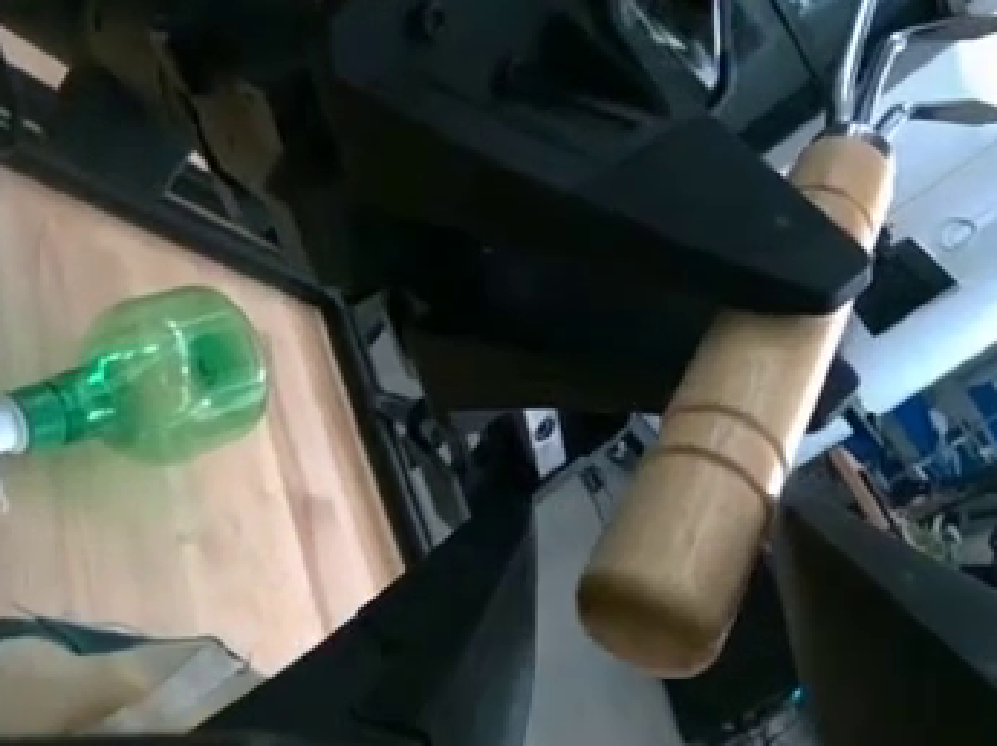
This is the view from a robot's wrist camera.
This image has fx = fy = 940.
What's the depth of the green spray bottle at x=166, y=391 in this frame?
(A) 281.0 cm (B) 46.8 cm (C) 154.6 cm (D) 85.1 cm
-> (B) 46.8 cm
does the gripper need to shift left to line up with the green spray bottle
(A) No (B) Yes
-> (B) Yes
